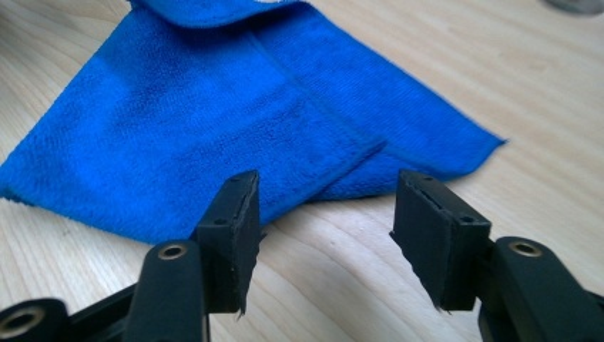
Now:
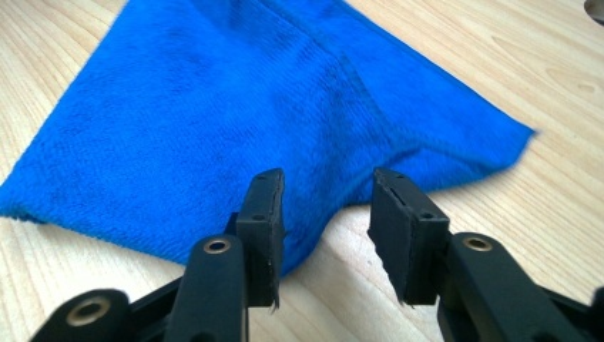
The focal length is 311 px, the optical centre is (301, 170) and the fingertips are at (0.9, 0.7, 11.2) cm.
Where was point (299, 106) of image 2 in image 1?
[268, 114]
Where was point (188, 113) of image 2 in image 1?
[159, 112]
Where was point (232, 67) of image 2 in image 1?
[206, 74]
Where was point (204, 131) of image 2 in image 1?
[170, 129]
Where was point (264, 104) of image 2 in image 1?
[231, 109]
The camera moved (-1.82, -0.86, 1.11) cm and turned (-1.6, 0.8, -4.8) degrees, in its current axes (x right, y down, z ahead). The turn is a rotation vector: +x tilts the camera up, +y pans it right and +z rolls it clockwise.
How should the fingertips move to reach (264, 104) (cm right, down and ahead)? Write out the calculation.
Same point in image 1: (231, 109)
Lens distortion: small
Without the rotation = (231, 109) rotated by (1.6, -0.8, 4.8) degrees = (232, 94)
Disparity in x = 232 − 264 = -32 px
Pixels from centre = 232 − 301 = -69 px
Depth = (focal length × move right − pixels from centre × move ahead) / disparity = (311 × (-1.82) − (-69) × 1.11) / (-32) = (-566.02 − (-76.59)) / (-32) = -489.43 / (-32) = 15.3 cm
Right of the camera = (x − centre x) × depth / focal length = (264 − 301) × 15.3 / 311 = -1.8 cm
Down from the camera = (y − centre y) × depth / focal length = (104 − 170) × 15.3 / 311 = -3.2 cm
From the fingertips = (right, down, depth) − fingertips = (-1.8, -3.2, 15.3) − (0.9, 0.7, 11.2) = (-2.7, -3.9, 4.1) cm
Would closing now pinch that exact spot? no
